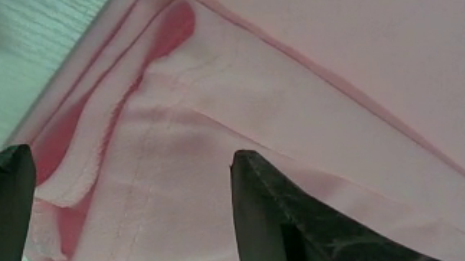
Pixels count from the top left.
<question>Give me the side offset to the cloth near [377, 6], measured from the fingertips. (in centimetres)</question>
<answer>For the cloth near [377, 6]: 8.7 centimetres to the right.</answer>
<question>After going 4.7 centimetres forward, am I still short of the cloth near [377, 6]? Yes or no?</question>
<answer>Yes</answer>
